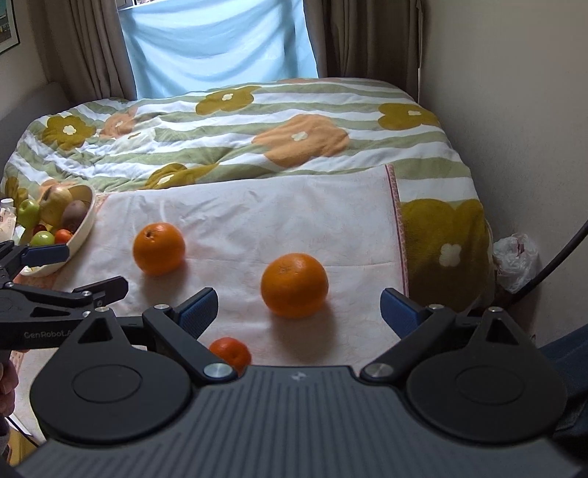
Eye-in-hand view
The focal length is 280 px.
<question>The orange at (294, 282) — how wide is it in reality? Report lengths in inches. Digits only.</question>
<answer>2</answer>
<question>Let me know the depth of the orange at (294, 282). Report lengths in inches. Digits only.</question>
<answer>8</answer>
